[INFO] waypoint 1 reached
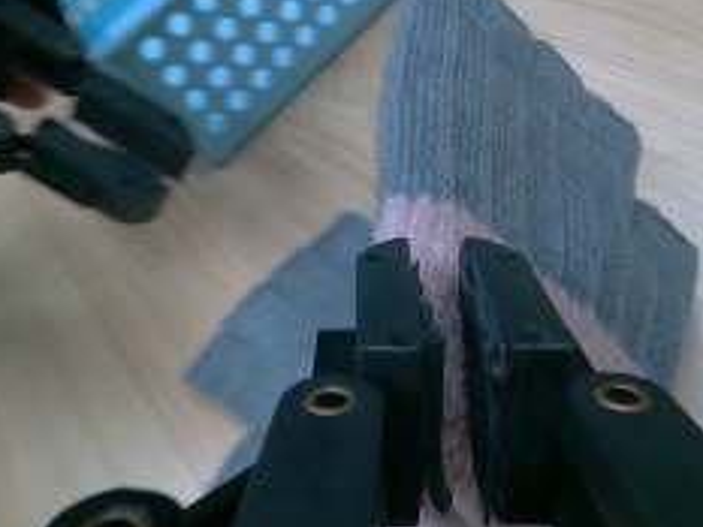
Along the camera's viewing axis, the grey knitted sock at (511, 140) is 145 mm out.
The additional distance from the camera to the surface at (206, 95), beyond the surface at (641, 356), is 119 mm.
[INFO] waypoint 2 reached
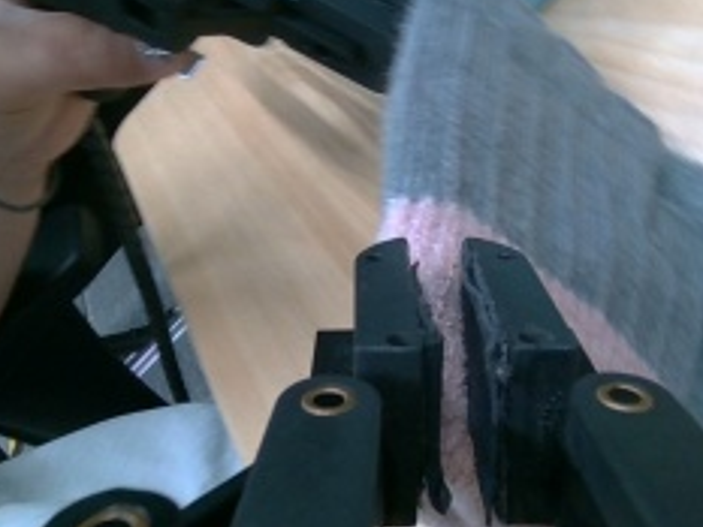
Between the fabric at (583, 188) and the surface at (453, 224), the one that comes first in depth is the surface at (453, 224).
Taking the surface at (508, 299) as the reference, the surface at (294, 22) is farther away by 88 mm.
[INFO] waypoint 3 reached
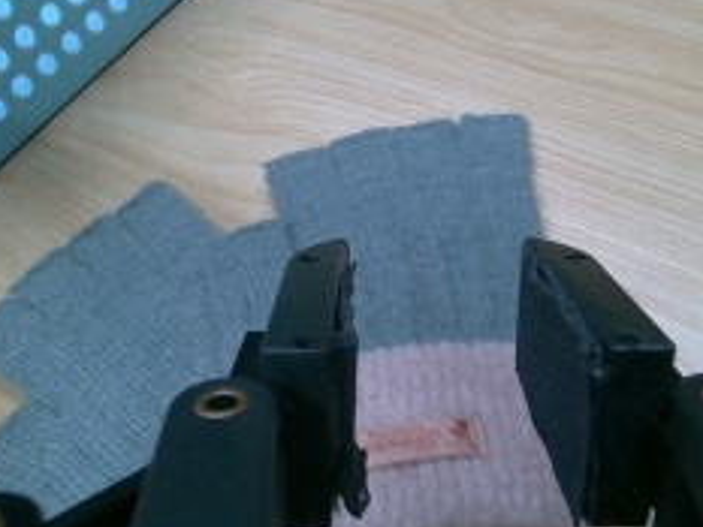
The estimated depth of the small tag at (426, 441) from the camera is 161 mm.
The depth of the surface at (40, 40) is 286 mm.
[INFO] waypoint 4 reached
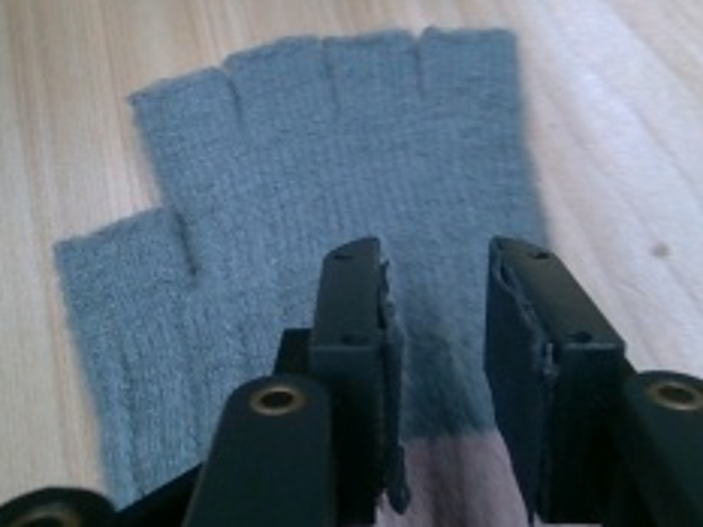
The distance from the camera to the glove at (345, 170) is 160 mm.
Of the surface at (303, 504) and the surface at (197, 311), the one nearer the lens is the surface at (303, 504).
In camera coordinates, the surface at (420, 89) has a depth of 164 mm.
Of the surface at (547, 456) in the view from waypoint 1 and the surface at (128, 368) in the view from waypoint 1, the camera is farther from the surface at (128, 368) in the view from waypoint 1.
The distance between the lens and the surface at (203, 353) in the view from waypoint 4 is 149 mm.
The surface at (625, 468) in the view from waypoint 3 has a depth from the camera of 72 mm.
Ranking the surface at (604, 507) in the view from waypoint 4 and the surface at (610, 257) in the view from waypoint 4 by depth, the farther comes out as the surface at (610, 257) in the view from waypoint 4.
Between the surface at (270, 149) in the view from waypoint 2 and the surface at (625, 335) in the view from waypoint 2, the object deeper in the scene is the surface at (270, 149) in the view from waypoint 2.
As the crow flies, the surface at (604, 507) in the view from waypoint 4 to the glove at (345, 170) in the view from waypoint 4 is 103 mm.
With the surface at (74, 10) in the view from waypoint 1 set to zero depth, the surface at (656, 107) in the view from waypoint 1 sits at -172 mm.
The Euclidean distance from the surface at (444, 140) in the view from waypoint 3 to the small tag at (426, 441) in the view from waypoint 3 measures 116 mm.
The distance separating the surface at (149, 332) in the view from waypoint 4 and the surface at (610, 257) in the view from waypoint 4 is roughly 110 mm.
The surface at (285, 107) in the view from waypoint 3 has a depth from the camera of 272 mm.
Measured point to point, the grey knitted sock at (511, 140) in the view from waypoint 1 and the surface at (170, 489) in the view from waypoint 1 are 174 mm apart.
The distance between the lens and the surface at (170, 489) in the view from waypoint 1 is 237 mm.
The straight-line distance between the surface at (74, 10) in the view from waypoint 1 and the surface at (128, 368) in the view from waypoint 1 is 253 mm.
